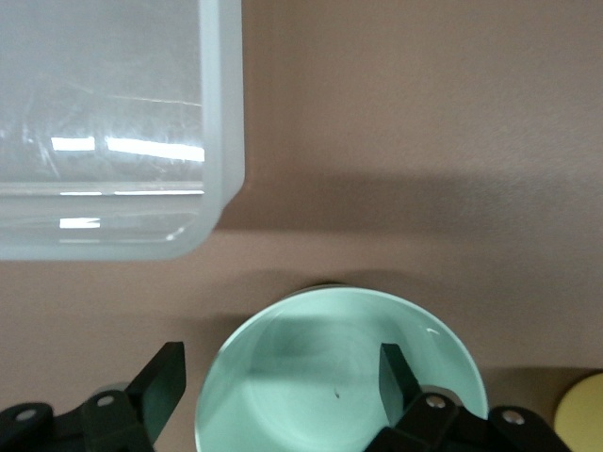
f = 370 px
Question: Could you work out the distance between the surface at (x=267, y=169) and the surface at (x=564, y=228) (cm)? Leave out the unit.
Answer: 15.3

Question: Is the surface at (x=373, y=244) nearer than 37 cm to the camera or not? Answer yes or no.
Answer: yes

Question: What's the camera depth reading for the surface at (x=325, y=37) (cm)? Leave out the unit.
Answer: 16.8

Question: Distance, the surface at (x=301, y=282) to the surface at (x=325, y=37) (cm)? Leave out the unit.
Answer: 11.8

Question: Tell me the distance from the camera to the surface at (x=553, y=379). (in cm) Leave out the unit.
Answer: 19.4

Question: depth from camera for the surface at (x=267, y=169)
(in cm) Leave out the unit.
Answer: 17.6

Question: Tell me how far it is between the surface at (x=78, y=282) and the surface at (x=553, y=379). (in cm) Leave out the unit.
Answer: 25.3

